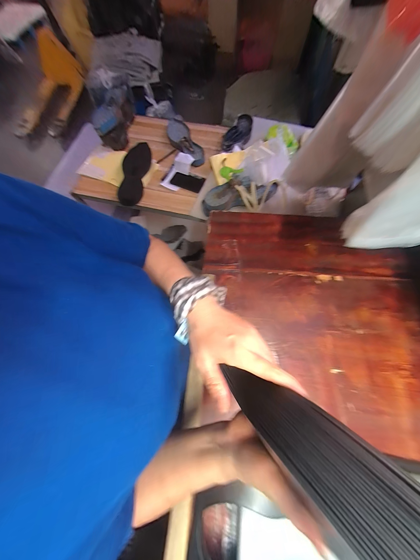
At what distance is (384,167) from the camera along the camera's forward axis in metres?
0.258

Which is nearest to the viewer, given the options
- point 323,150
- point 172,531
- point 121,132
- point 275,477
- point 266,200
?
point 275,477

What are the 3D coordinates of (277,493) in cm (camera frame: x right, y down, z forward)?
(6.6, 20.7, 17.4)

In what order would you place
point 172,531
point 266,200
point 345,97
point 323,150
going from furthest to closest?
point 266,200, point 323,150, point 345,97, point 172,531

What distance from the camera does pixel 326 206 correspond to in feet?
2.358

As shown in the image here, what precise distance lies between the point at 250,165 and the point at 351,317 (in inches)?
24.44

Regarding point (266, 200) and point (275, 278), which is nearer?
point (275, 278)

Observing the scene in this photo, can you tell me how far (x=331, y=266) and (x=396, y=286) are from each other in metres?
0.156

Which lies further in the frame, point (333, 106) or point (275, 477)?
point (333, 106)

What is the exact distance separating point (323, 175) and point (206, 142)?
2.410ft

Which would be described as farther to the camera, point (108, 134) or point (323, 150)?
point (108, 134)

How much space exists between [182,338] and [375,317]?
0.465 m

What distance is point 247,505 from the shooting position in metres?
0.299

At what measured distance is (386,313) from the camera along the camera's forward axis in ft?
1.394

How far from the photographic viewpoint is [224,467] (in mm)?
222

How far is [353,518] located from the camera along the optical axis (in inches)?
4.23

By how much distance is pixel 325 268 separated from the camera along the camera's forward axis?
47.0 cm

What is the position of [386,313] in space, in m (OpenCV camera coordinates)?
(0.418, 0.080, 0.424)

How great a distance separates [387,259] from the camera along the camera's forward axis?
46.6 cm

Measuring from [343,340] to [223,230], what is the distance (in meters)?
0.402

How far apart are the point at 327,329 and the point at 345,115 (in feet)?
1.494

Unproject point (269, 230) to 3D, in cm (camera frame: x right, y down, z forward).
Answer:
(17.1, -14.1, 51.2)

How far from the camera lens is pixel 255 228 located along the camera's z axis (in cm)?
51.9
